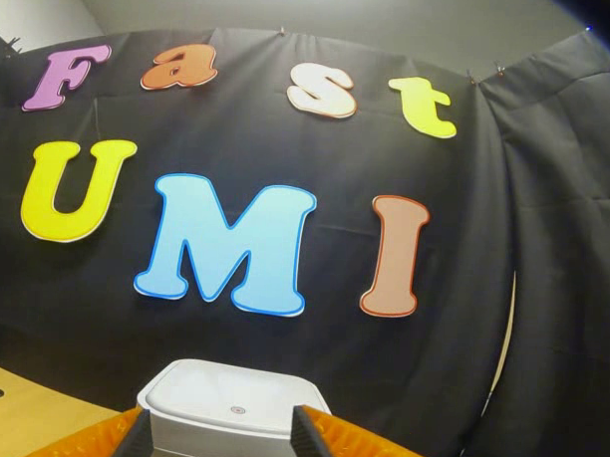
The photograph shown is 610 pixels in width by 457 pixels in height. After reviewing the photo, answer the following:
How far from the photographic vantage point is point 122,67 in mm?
749

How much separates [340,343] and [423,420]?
351 mm

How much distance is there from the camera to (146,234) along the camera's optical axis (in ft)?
2.014

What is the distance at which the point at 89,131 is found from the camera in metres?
0.665

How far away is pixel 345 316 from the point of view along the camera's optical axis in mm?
656

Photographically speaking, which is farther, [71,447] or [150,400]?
[150,400]

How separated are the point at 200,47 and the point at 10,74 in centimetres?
68.4

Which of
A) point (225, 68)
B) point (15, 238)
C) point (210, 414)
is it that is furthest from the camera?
point (225, 68)

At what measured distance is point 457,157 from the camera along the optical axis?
2.615 ft

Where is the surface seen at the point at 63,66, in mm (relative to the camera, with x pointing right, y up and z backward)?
(-718, 675, -697)

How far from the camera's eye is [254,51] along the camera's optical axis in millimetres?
824

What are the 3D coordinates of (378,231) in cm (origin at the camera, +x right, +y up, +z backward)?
(16.5, -0.4, -70.0)

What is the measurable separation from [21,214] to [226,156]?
546 mm

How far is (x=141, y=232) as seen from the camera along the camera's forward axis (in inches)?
24.14

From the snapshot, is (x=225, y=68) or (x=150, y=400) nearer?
(x=150, y=400)

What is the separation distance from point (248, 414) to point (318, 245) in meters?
0.457

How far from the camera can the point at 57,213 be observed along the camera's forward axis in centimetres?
58.1

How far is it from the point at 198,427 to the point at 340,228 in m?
0.540

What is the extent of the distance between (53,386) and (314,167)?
920 millimetres

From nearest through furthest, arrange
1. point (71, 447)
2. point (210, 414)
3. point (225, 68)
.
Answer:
point (71, 447) → point (210, 414) → point (225, 68)

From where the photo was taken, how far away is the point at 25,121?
62.9 centimetres

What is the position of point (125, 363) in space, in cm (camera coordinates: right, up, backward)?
(-38.8, -33.8, -55.8)
